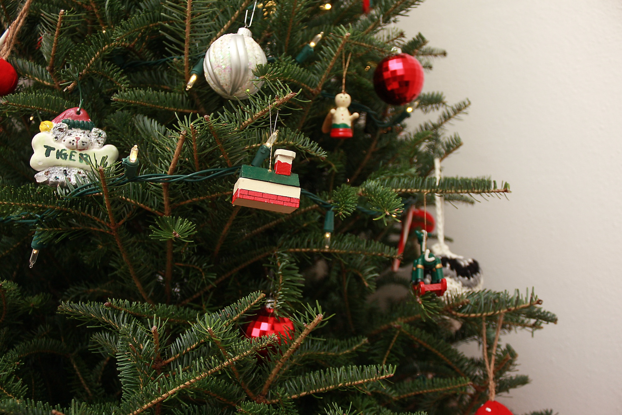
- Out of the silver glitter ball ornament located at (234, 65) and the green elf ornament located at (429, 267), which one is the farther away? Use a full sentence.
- In this photo, of the silver glitter ball ornament located at (234, 65) and the green elf ornament located at (429, 267), the more distant one is the green elf ornament.
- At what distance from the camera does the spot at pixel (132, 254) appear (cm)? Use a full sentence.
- Looking through the camera, the spot at pixel (132, 254) is about 45.5 cm away.
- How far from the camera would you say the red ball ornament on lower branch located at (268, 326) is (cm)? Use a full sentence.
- The distance from the camera to the red ball ornament on lower branch located at (268, 326) is 46.3 cm.
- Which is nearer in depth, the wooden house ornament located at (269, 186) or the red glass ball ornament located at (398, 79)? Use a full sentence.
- Depth-wise, of the wooden house ornament located at (269, 186) and the red glass ball ornament located at (398, 79), the nearer is the wooden house ornament.
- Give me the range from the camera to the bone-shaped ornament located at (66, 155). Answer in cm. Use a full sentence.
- From the lens, the bone-shaped ornament located at (66, 155) is about 45.3 cm away.
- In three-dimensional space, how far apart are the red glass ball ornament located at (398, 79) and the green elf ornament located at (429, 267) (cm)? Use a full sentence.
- The Euclidean distance from the red glass ball ornament located at (398, 79) to the green elf ornament located at (429, 267) measures 21.7 cm.
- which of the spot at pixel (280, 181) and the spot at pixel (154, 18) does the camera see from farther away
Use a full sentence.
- Between the spot at pixel (154, 18) and the spot at pixel (280, 181), the one that lies farther from the camera is the spot at pixel (154, 18).
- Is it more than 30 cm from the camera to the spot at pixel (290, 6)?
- yes
